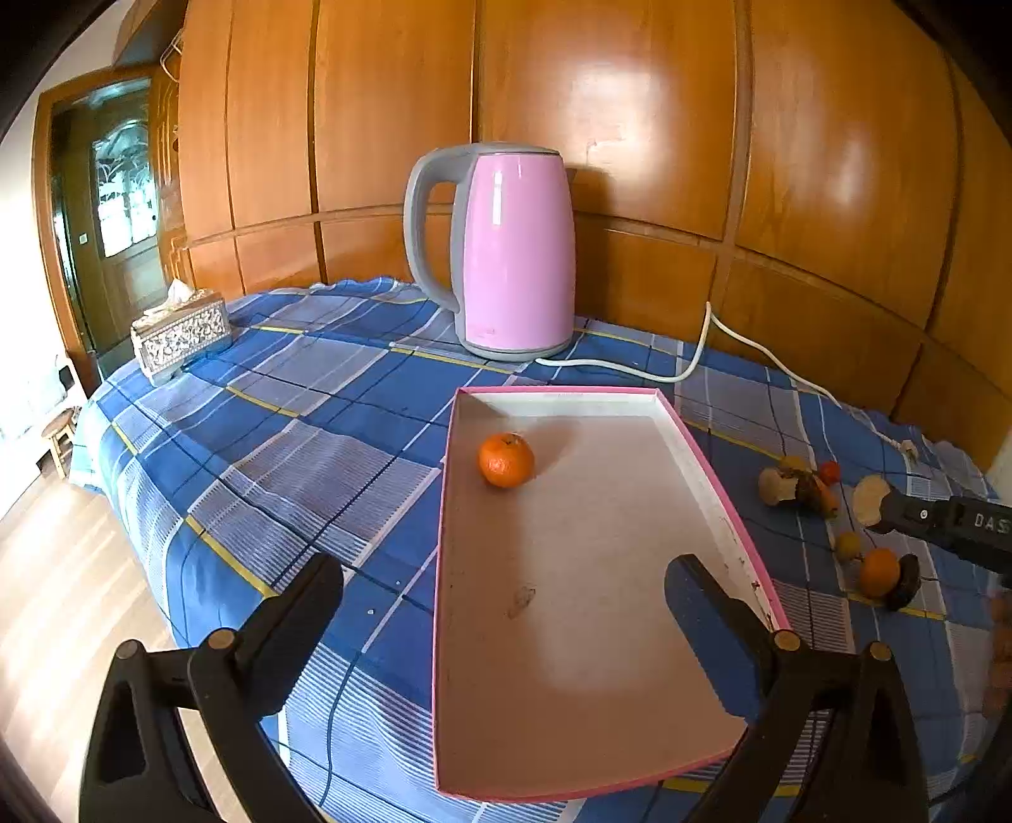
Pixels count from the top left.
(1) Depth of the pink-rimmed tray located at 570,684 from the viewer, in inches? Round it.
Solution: approx. 7 in
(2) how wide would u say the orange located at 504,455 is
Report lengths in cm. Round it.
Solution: approx. 4 cm
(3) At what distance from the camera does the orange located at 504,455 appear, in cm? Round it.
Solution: approx. 26 cm
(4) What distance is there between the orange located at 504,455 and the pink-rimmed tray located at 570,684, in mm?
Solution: approx. 152 mm
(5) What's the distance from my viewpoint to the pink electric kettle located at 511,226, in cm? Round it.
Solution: approx. 35 cm
